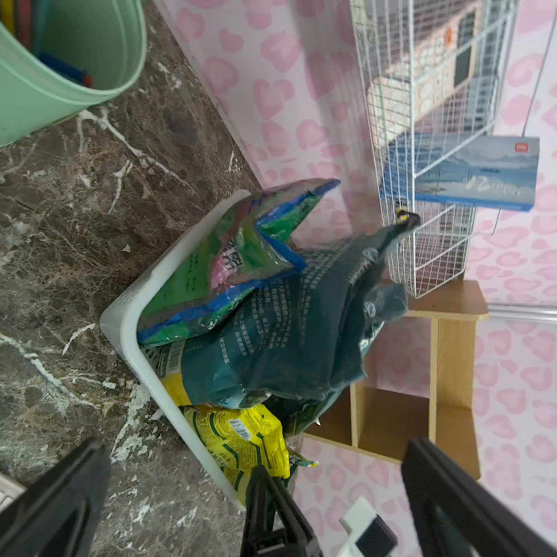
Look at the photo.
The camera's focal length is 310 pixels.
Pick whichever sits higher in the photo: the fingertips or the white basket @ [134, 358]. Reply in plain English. In the photo, the white basket @ [134, 358] appears higher than the fingertips.
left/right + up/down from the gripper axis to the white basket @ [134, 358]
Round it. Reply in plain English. Move 10 centimeters to the left and 9 centimeters down.
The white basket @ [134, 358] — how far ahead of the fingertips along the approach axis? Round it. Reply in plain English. Looks like 14 centimeters.
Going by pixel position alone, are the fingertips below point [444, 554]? No.
